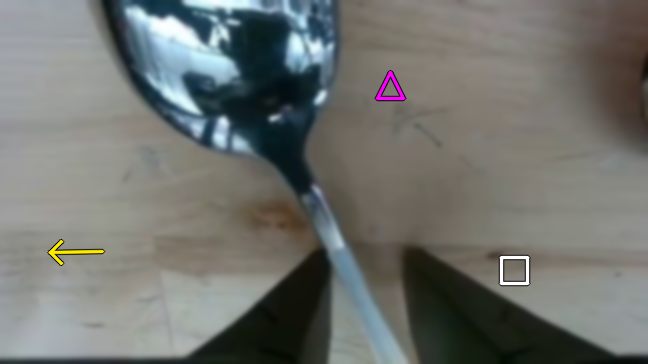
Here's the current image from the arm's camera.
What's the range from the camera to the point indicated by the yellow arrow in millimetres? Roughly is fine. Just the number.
107
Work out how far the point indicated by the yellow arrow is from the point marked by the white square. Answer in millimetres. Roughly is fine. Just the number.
117
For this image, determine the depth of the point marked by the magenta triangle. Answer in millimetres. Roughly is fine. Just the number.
88
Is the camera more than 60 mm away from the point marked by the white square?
yes
